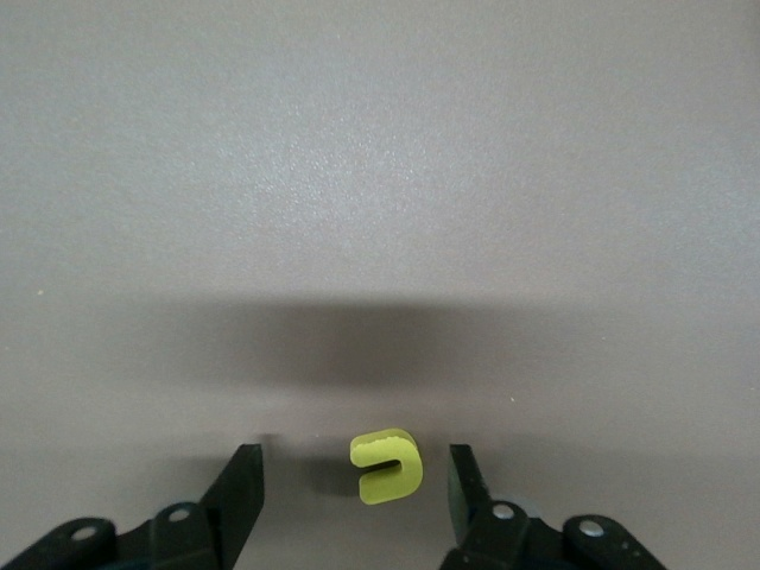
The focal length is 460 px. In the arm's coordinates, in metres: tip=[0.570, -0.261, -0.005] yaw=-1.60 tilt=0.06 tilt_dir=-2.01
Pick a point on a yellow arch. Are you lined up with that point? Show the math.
Yellow arch: pixel (387, 464)
Spot straight below the gripper: (354, 464)
Gap right in the image: about 0.012 m
Gap up in the image: about -0.003 m
Image right, in the arm's axes = (cos(yaw), sin(yaw)) = (cos(-1.60), sin(-1.60)) = (-0.029, -1.000)
Image up, in the arm's axes = (-sin(yaw), cos(yaw)) = (1.000, -0.029)
Move = gap right * image right + gap up * image up = 0.012 * (-0.029, -1.000) + (-0.003) * (1.000, -0.029) = (-0.003, -0.012) m
Target = tip + move = (0.570, -0.261) + (-0.003, -0.012) = (0.567, -0.273) m
Distance to move = sqrt((-0.003)^2 + (-0.012)^2) = 0.012 m
Lined up (within 0.02 m)? 0.012 < 0.02, so yes
